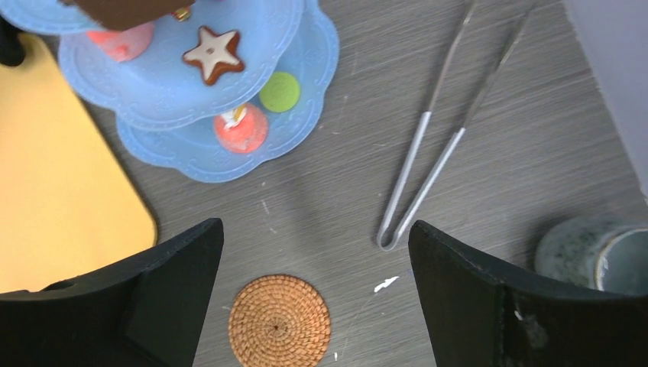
The grey metal mug sits, compared with the star cookie, to the right in the photo.
Moving the tray located at x=153, y=89 over to the woven coaster located at x=280, y=319 requires a horizontal shift in the frame to the right.
In image terms, the vertical direction the grey metal mug must move to reach the tray located at x=153, y=89 is up.
